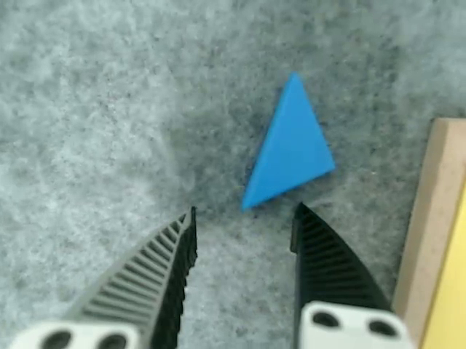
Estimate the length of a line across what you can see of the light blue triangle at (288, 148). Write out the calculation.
True size ≈ 2.5 cm
Edges: (264, 139), (334, 166)
Size in pixels = √((334 - 264)² + (166 - 139)²) = 75 px
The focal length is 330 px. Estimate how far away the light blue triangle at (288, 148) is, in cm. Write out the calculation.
Depth = focal length × true size / size in pixels = 330 × 2.5 / 75 = 11.0 cm
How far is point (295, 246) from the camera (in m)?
0.117
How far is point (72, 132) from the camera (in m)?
0.112
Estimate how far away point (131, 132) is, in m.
0.112
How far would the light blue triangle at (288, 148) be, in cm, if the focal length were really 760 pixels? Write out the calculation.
Depth = focal length × true size / size in pixels = 760 × 2.5 / 75 = 25.3 cm
